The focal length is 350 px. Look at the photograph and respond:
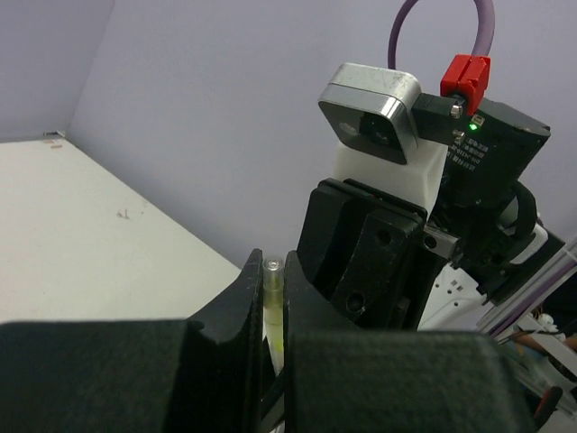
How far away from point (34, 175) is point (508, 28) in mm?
854

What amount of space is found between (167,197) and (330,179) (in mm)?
731

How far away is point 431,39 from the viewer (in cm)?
62.2

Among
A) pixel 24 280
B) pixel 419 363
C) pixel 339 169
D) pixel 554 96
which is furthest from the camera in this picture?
pixel 554 96

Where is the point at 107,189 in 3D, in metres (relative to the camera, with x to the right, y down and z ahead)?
(-0.374, -0.059, 0.700)

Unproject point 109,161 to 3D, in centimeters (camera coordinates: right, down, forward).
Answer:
(-44.9, -13.9, 84.9)

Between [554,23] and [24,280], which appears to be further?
[554,23]

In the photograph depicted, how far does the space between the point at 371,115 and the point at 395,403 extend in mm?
134

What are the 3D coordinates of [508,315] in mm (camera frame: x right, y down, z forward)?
(337, 151, 546)

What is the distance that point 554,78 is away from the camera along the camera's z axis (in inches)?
23.17

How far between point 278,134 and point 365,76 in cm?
60.2

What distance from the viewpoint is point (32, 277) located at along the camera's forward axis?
0.464 meters

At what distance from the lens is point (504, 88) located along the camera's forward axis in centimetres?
61.0

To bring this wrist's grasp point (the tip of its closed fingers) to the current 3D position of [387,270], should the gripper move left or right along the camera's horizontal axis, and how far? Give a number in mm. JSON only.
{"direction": "right", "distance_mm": 50}

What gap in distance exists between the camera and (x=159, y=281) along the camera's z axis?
589mm

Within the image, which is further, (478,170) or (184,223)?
(184,223)

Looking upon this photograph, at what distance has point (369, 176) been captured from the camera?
0.179 meters

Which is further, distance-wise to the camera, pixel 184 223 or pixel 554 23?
pixel 184 223

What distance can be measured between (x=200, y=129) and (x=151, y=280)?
358 millimetres

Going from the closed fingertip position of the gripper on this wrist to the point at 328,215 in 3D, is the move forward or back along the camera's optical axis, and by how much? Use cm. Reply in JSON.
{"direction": "forward", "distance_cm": 2.4}

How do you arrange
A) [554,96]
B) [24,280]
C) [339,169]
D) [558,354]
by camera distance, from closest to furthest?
[339,169] < [24,280] < [554,96] < [558,354]

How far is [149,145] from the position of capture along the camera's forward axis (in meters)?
0.814

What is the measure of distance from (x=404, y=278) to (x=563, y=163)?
63.1 centimetres

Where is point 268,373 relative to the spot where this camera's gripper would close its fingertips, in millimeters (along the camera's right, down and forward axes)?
(-4, 47, 15)

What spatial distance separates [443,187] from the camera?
0.712 feet

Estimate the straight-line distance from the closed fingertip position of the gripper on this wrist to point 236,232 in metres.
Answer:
0.683

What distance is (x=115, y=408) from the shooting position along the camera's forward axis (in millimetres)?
32
